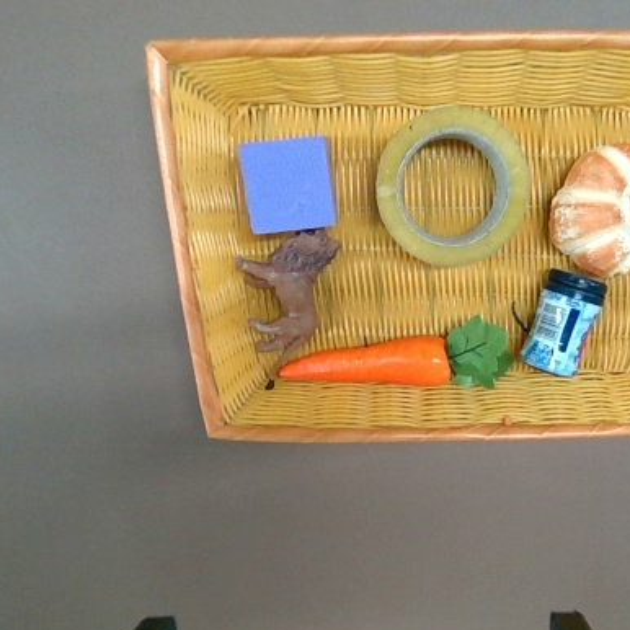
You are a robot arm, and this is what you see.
Give the fingertip-relative position of the yellow basket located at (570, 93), gripper frame. (Unit: inches) Answer in JSON. Use signs: + is right and down and forward.
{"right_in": 5.3, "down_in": -9.7, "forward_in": 13.0}
Sideways distance, fingertips to the tape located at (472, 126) in inches? Answer in JSON. Positive means right.
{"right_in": 2.4}
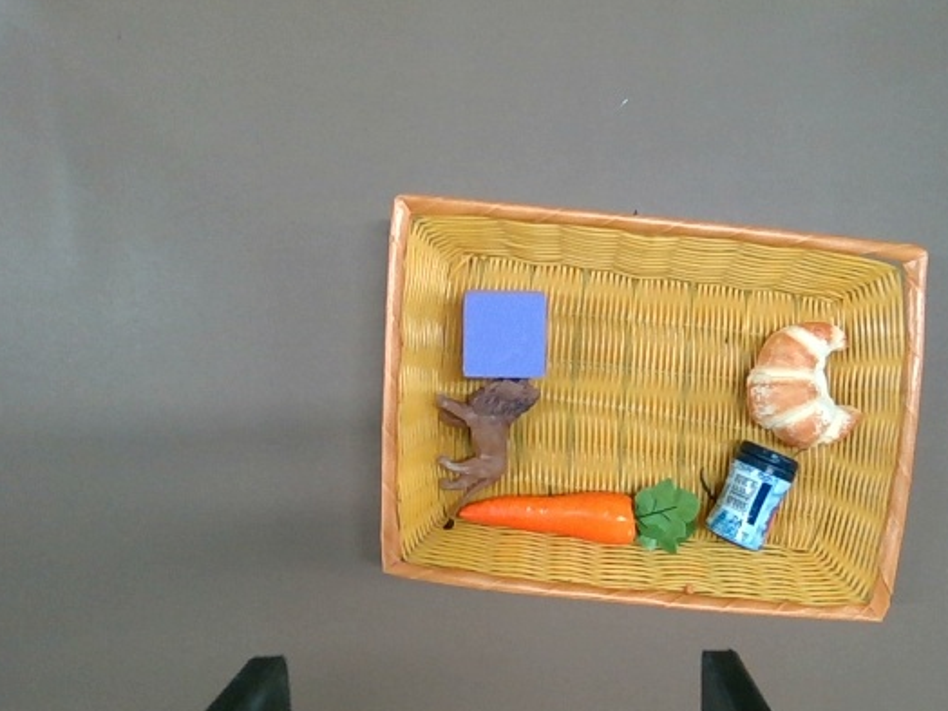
Give the fingertip-relative position of the yellow basket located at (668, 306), gripper frame. (Unit: inches) Answer in JSON. Count right and down and forward as positive.
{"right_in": 4.5, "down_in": -3.7, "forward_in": 16.5}
